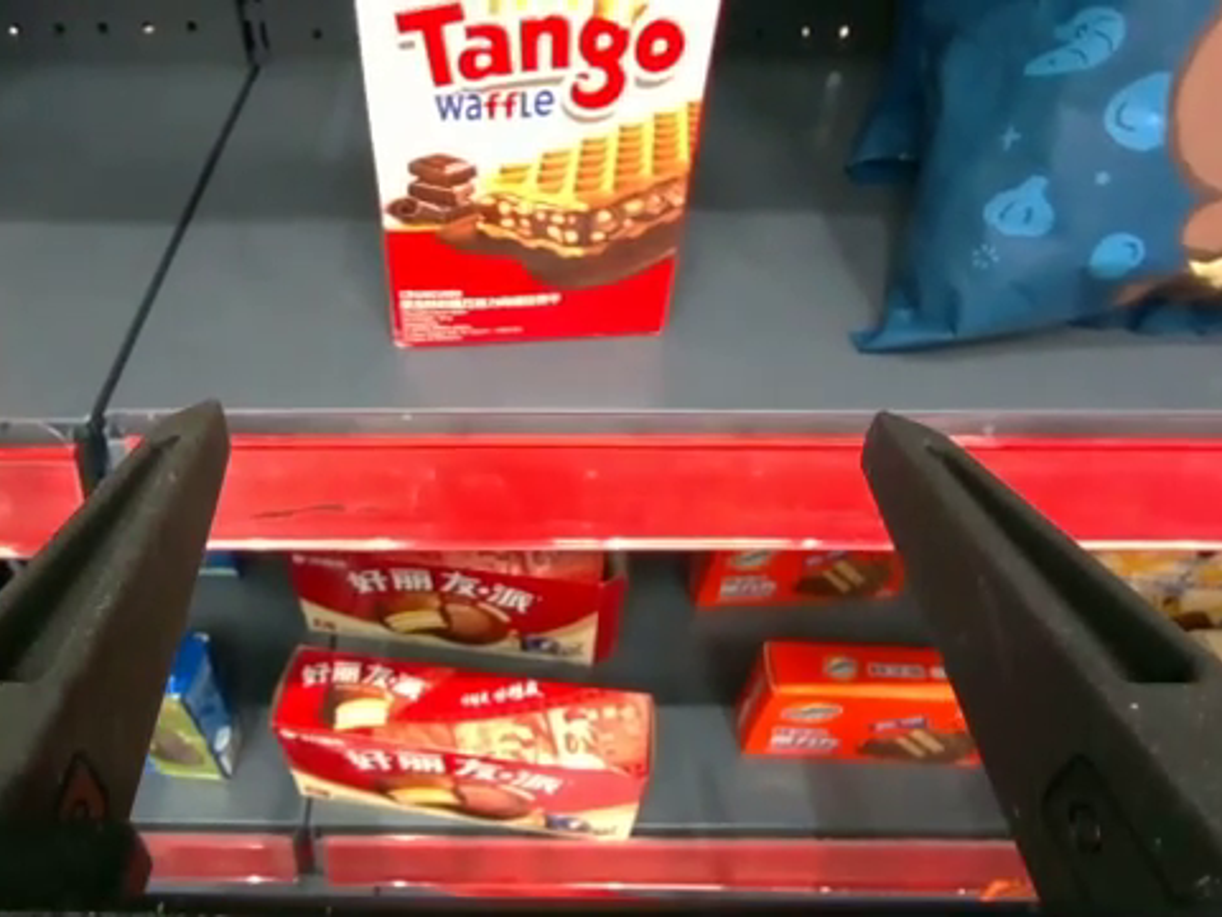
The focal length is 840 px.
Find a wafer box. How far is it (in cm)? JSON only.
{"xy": [535, 166], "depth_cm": 26.4}
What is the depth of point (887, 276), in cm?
34.1
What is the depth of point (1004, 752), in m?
0.088
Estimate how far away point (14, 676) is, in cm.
7.9
